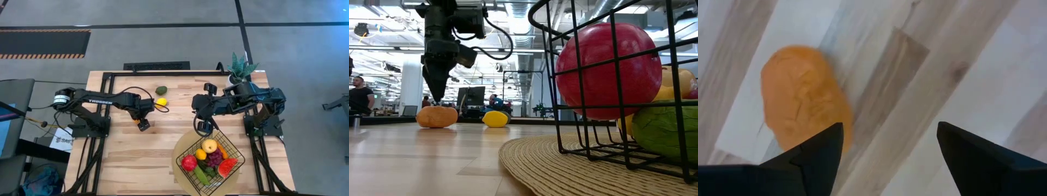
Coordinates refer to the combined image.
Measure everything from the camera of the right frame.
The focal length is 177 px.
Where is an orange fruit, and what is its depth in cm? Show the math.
Pixel: (802, 95)
Edges: (763, 99), (847, 99)
Apparent size = 847 - 763 = 84 px
Actual size ≈ 5.9 cm
Distance = focal length * actual size / apparent size = 177 * 5.9 / 84 = 12.4 cm
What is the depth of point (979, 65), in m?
0.170
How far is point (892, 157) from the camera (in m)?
0.191
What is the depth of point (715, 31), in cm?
14.4
